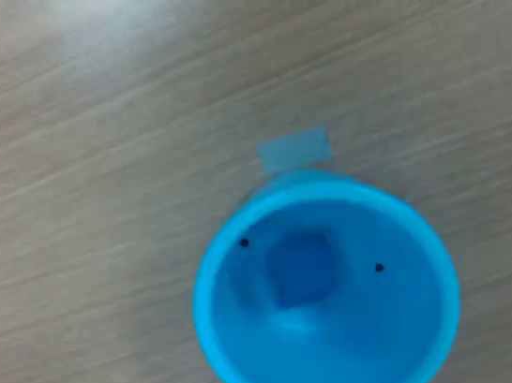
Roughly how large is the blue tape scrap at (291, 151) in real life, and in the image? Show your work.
Actual span: about 3.2 cm
Endpoints: (263, 160), (328, 141)
Span in pixels = sqrt((328 - 263)^2 + (160 - 141)^2) = 68 px
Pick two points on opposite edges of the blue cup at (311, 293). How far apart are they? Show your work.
Actual span: about 9.8 cm
Endpoints: (216, 234), (436, 370)
Span in pixels = sqrt((436 - 216)^2 + (370 - 234)^2) = 259 px
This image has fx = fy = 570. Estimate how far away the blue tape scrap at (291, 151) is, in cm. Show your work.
Distance = focal length * actual span / span in pixels = 570 * 3.2 / 68 = 26.8 cm
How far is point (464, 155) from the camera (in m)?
0.271
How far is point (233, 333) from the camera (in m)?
0.253
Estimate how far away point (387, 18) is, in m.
0.256
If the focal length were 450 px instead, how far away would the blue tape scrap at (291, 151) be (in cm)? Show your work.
Distance = focal length * actual span / span in pixels = 450 * 3.2 / 68 = 21.2 cm
